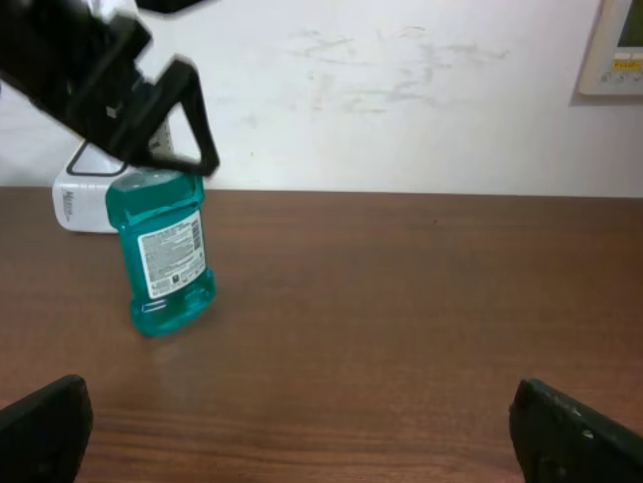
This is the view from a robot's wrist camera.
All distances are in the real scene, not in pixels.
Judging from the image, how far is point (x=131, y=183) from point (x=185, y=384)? It's about 15.1 centimetres.
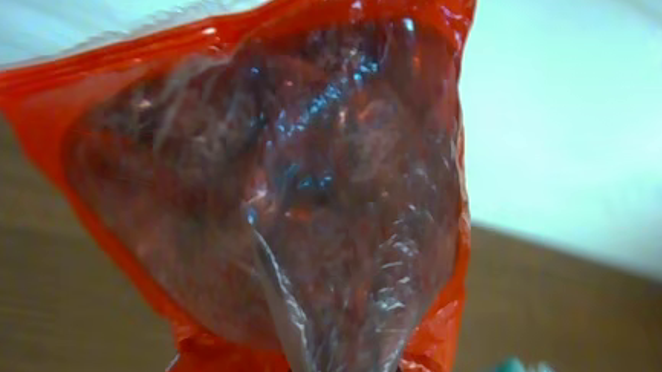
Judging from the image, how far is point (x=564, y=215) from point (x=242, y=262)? It's about 72.3 centimetres.
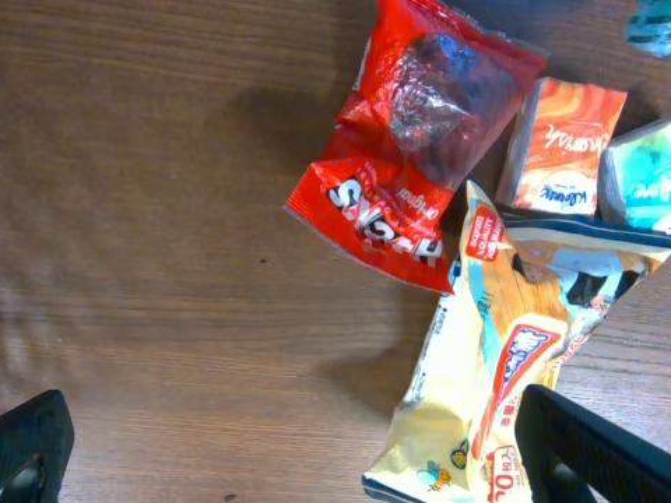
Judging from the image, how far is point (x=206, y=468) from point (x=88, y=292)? It's about 14.9 centimetres.
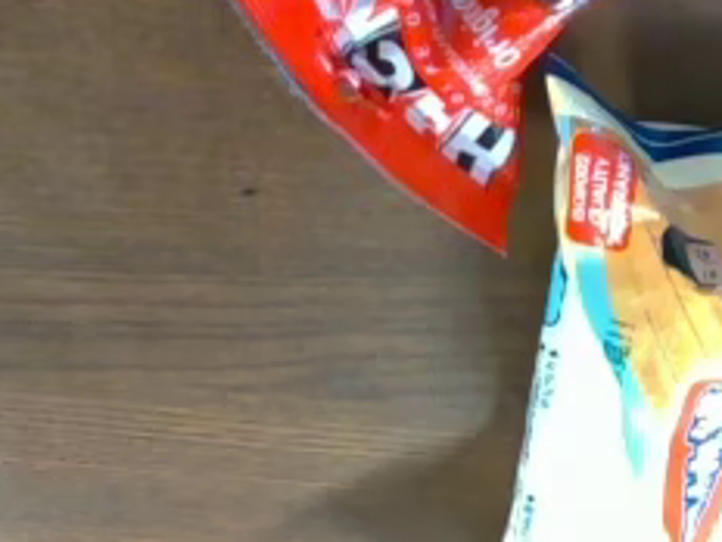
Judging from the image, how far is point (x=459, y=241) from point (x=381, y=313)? It's about 3.2 centimetres.
